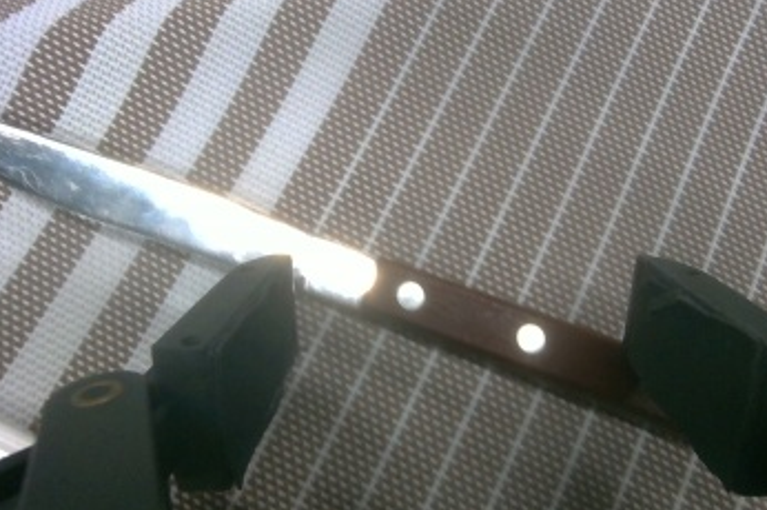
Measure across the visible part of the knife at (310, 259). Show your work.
Actual span ≈ 1.3 cm
Endpoints: (299, 291), (318, 239)
Span in pixels = √((318 − 299)² + (291 − 239)²) = 55 px
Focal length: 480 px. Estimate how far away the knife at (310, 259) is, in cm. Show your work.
Depth = focal length × actual span / span in pixels = 480 × 1.3 / 55 = 11.3 cm
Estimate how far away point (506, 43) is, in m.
0.128
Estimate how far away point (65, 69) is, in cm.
12.0
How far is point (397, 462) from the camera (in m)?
0.108
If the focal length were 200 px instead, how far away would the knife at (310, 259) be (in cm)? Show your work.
Depth = focal length × actual span / span in pixels = 200 × 1.3 / 55 = 4.7 cm
